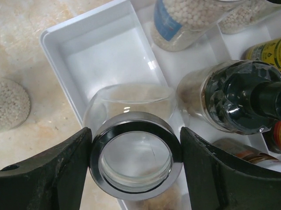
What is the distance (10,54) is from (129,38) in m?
0.149

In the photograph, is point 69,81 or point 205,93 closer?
point 205,93

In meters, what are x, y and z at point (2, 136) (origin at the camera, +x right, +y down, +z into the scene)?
(-0.176, 0.040, 0.241)

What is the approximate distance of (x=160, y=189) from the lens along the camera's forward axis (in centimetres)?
13.3

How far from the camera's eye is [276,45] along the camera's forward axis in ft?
0.621

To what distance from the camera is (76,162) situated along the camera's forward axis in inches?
4.41

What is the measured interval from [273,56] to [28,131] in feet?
0.971

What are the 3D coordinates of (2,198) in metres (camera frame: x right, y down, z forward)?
(-0.039, 0.027, 0.053)

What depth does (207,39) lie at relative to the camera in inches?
9.65

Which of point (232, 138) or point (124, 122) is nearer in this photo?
point (124, 122)

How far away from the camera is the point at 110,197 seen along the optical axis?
25.4 centimetres

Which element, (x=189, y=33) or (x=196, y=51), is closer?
(x=189, y=33)

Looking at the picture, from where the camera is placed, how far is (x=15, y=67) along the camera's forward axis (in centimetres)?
23.6

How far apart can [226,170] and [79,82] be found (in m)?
0.207

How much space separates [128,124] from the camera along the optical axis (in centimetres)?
12.7

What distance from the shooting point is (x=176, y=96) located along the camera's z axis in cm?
24.0

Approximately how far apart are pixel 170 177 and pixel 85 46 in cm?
18.5

